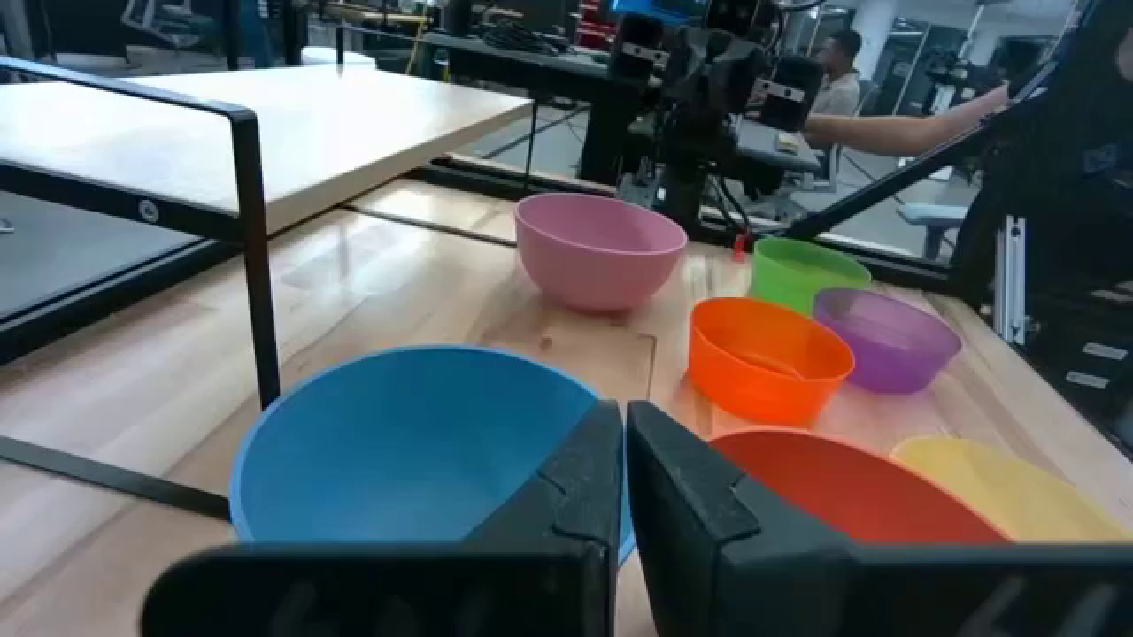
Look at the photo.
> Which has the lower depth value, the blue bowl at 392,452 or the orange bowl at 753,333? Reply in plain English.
Depth-wise, of the blue bowl at 392,452 and the orange bowl at 753,333, the nearer is the blue bowl.
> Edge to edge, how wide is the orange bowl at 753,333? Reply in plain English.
Edge to edge, the orange bowl at 753,333 spans 9.9 cm.
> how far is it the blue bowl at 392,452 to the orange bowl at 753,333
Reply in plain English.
The distance from the blue bowl at 392,452 to the orange bowl at 753,333 is 30.9 cm.
